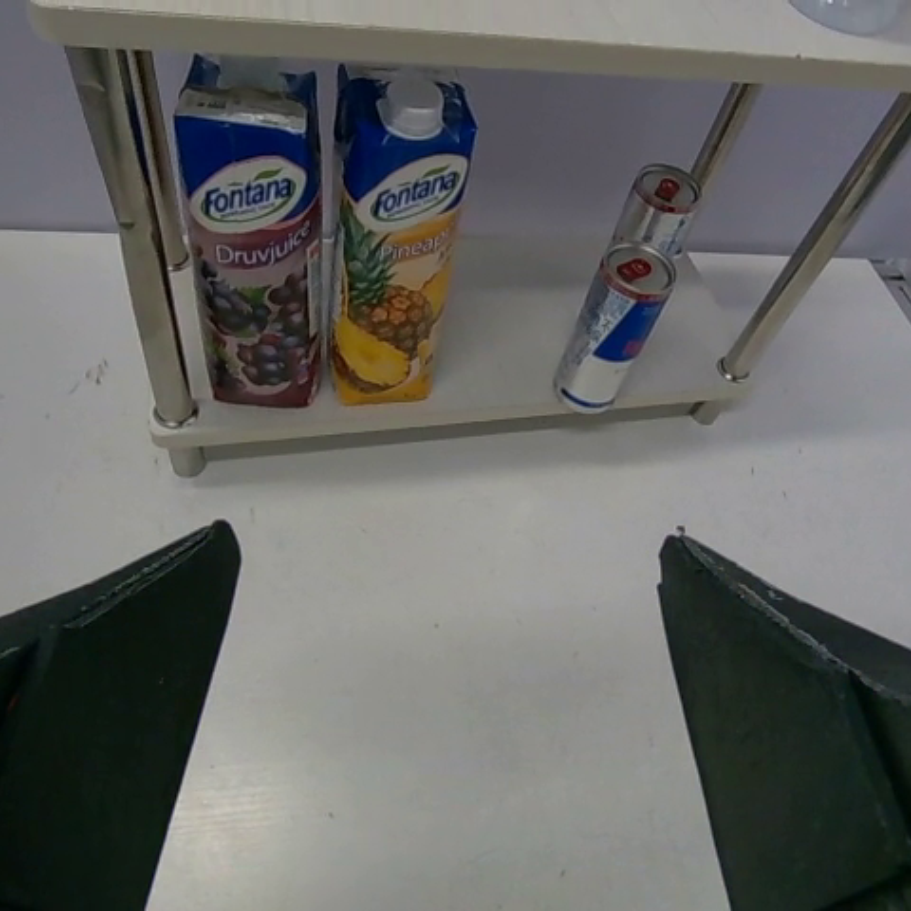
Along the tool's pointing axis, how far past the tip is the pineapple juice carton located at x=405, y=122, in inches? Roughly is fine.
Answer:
11 in
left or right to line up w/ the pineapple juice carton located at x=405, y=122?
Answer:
left
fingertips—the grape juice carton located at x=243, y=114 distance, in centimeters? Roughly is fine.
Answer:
30 cm
